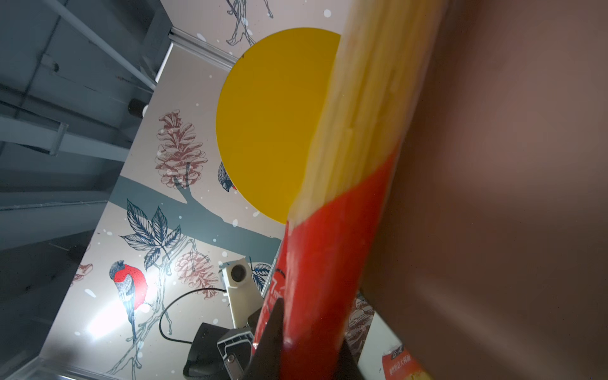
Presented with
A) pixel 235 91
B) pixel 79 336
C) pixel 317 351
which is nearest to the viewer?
pixel 317 351

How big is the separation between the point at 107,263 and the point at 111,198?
19.2cm

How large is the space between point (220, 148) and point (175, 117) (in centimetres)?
62.9

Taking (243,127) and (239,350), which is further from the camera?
(239,350)

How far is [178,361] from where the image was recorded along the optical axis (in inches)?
27.46

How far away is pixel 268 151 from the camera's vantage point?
220mm

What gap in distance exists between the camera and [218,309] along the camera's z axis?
72.0cm

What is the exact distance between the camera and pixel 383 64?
4.9 centimetres

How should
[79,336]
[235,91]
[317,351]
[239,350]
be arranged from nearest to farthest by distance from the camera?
[317,351], [235,91], [239,350], [79,336]

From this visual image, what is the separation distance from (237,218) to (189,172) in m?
0.215

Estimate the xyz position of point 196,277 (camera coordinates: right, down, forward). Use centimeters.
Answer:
(-35.4, 28.5, 71.3)

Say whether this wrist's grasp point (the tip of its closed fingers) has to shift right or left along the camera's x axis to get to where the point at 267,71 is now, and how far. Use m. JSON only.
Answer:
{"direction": "left", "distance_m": 0.036}

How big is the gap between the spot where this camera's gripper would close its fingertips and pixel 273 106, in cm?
18.2

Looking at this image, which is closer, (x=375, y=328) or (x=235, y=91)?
(x=235, y=91)

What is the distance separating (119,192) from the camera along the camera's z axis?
68.4cm

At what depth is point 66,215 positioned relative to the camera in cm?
217.4

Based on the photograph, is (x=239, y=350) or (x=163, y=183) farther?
(x=163, y=183)

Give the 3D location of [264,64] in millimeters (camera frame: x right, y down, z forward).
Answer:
(-40, -118, 219)

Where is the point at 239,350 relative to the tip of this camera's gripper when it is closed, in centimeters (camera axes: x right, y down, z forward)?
(-7.0, 12.3, 14.6)

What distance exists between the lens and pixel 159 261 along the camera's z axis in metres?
0.697

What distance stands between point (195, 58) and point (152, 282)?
707mm

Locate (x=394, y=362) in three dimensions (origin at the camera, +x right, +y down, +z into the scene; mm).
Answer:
(217, 388, 504)

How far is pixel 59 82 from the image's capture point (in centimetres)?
216.2

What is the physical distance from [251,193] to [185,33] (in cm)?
73.2

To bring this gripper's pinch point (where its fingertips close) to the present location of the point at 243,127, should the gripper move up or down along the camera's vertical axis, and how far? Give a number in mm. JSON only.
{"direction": "up", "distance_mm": 106}

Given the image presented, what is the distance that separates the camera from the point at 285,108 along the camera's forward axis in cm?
22.2
